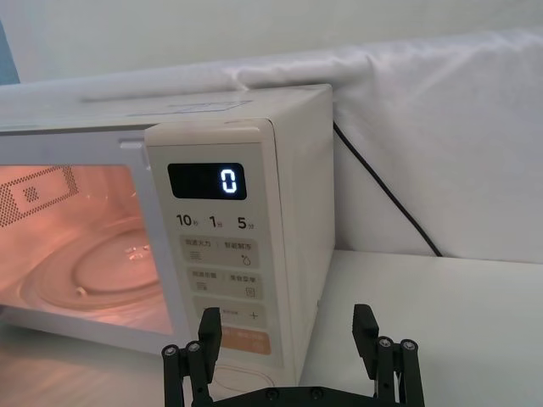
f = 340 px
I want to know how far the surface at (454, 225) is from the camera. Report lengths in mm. Estimated at 474 millimetres.
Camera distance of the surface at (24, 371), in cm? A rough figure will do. 37 centimetres.
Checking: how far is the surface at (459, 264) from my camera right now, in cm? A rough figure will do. About 48 centimetres.
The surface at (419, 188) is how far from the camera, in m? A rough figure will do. It's roughly 0.47 metres from the lens.
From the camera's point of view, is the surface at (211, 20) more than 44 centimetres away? Yes.
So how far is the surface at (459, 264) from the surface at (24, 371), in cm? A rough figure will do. approx 56 centimetres
